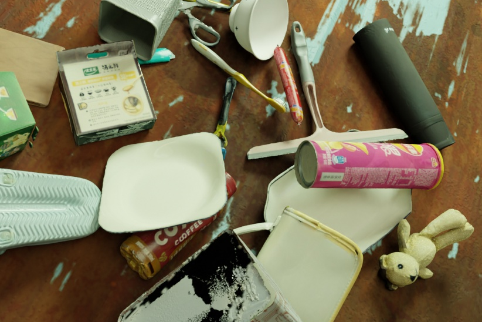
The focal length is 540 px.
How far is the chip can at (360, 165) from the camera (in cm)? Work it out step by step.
Edge pixels: (294, 164), (444, 166)
Real span parallel to the image plane ≈ 22.0 cm
Apparent span = √((444 - 294)² + (166 - 164)²) = 150 px
Depth = focal length · real span / apparent span = 540 · 22.0 / 150 = 79.2 cm
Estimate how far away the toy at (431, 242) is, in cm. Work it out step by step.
Edge pixels: (459, 211), (387, 287)
Real span parallel to the image plane ≈ 15.5 cm
Apparent span = √((459 - 387)² + (287 - 211)²) = 105 px
Depth = focal length · real span / apparent span = 540 · 15.5 / 105 = 79.7 cm
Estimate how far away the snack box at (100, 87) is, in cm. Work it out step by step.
Edge pixels: (95, 45), (118, 137)
Real span parallel to the image plane ≈ 13.4 cm
Apparent span = √((118 - 95)² + (137 - 45)²) = 95 px
Depth = focal length · real span / apparent span = 540 · 13.4 / 95 = 76.2 cm
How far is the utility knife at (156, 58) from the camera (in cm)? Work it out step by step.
Edge pixels: (88, 58), (172, 53)
Real span parallel to the image plane ≈ 12.8 cm
Apparent span = √((172 - 88)² + (58 - 53)²) = 84 px
Depth = focal length · real span / apparent span = 540 · 12.8 / 84 = 82.3 cm
